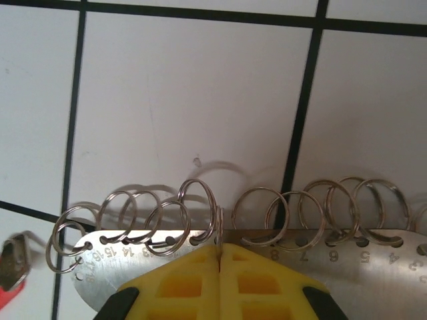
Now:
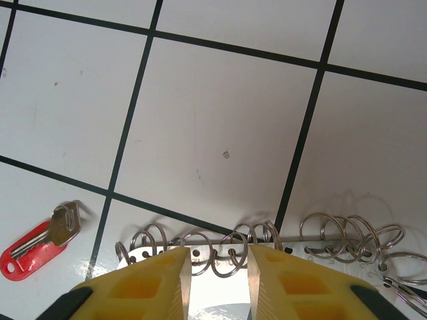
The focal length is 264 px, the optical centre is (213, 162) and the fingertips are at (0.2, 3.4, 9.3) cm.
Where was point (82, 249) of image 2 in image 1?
[41, 287]
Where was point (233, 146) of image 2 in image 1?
[205, 150]
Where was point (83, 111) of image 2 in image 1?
[17, 122]
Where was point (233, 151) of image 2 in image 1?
[204, 156]
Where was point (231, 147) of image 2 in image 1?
[202, 151]
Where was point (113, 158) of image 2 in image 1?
[60, 177]
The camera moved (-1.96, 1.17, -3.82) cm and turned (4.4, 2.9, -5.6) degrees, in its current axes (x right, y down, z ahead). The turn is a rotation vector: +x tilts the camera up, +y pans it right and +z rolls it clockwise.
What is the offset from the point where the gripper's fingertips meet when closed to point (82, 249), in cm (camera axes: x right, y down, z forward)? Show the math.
In image 1: (41, 287)
Lens distortion: small
Corrected for the turn = (41, 287) rotated by (-4.4, -2.9, 5.6) degrees = (0, 298)
Parallax in x = 0 - 82 = -82 px
Pixels from centre = 0 - 213 = -213 px
Depth = (focal length * move right - pixels from centre * move ahead) / parallax = (264 * (-1.96) - (-213) * (-3.82)) / (-82) = (-517.44 - 813.66) / (-82) = -1331.1 / (-82) = 16.2 cm
Right of the camera = (x - centre x) * depth / focal length = (82 - 213) * 16.2 / 264 = -8.0 cm
Down from the camera = (y - centre y) * depth / focal length = (249 - 162) * 16.2 / 264 = 5.3 cm
From the fingertips = (right, down, depth) - fingertips = (-8.0, 5.3, 16.2) - (0.2, 3.4, 9.3) = (-8.2, 1.9, 6.9) cm
If I closed now, would that point be between the fingertips? no
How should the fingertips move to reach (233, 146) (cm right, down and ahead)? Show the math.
In image 1: (205, 150)
Lens distortion: small
Corrected for the turn = (205, 150) rotated by (-4.4, -2.9, 5.6) degrees = (192, 169)
Parallax in x = 192 - 233 = -41 px
Pixels from centre = 192 - 213 = -21 px
Depth = (focal length * move right - pixels from centre * move ahead) / parallax = (264 * (-1.96) - (-21) * (-3.82)) / (-41) = (-517.44 - 80.22) / (-41) = -597.66 / (-41) = 14.6 cm
Right of the camera = (x - centre x) * depth / focal length = (233 - 213) * 14.6 / 264 = 1.1 cm
Down from the camera = (y - centre y) * depth / focal length = (146 - 162) * 14.6 / 264 = -0.9 cm
From the fingertips = (right, down, depth) - fingertips = (1.1, -0.9, 14.6) - (0.2, 3.4, 9.3) = (0.9, -4.3, 5.3) cm
If I closed now, would that point be between the fingertips? no
